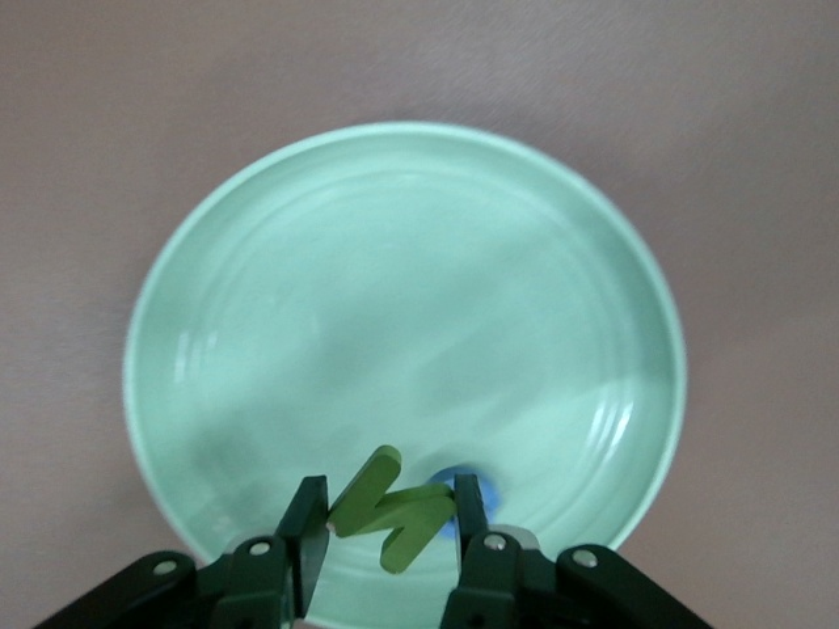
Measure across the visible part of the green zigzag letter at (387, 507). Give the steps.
Physical size ≈ 3.0 cm
Edges: (351, 482), (432, 539)
Size in the image = sqrt((432 - 351)^2 + (539 - 482)^2) = 99 px
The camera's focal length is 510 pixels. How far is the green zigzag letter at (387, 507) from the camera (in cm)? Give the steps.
Distance = focal length * physical size / size in the image = 510 * 3.0 / 99 = 15.5 cm
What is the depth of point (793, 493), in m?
0.220
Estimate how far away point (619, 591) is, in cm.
9.7
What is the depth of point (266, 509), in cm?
21.0
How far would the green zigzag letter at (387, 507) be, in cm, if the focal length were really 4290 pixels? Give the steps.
Distance = focal length * physical size / size in the image = 4290 * 3.0 / 99 = 130.0 cm
